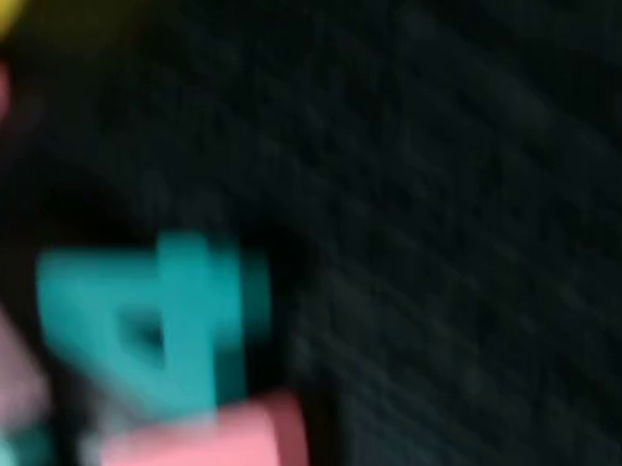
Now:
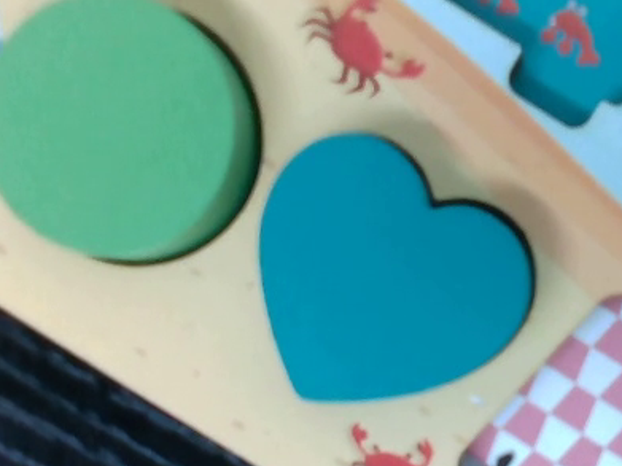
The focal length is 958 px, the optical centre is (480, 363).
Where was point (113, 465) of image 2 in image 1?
out of view
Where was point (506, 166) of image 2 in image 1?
out of view
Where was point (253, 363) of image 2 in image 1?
out of view
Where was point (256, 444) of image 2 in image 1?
out of view
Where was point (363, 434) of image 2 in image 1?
out of view
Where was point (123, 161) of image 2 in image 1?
out of view
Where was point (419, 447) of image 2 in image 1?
out of view
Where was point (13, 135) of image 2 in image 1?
out of view
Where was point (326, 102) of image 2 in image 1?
out of view
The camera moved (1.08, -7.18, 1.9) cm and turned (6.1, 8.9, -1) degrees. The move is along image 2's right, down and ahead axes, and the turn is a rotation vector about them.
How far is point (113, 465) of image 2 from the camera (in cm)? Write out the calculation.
Match in image 1: out of view, so can't triangulate
Depth ≈ 13.3 cm
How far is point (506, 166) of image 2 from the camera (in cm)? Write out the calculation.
Match in image 1: out of view, so can't triangulate
Depth ≈ 11.9 cm
